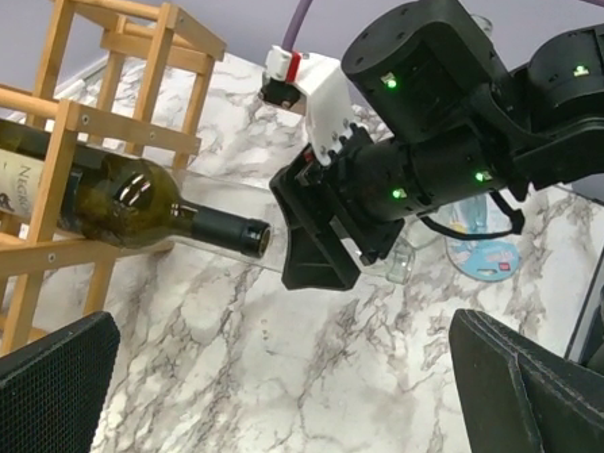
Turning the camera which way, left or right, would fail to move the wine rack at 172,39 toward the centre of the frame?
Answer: right
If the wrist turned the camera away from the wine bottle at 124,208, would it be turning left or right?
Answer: right
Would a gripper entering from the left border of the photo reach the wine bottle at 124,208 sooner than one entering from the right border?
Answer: yes
